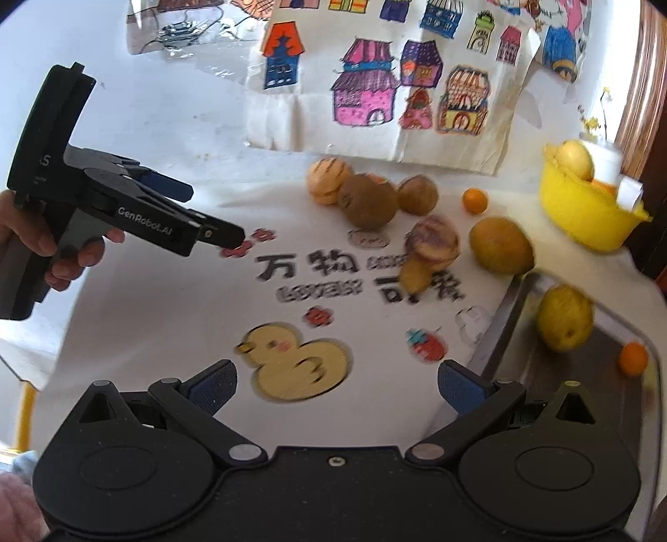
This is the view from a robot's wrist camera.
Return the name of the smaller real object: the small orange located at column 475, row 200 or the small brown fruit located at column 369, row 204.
The small orange.

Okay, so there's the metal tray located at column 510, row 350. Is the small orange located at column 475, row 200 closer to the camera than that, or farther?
Farther.

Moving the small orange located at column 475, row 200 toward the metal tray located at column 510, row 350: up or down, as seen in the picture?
Down.

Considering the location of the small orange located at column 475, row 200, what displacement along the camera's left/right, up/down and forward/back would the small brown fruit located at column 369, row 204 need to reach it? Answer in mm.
144 millimetres right / 33 millimetres up / 74 millimetres forward.

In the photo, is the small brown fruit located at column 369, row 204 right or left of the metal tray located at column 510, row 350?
Left.

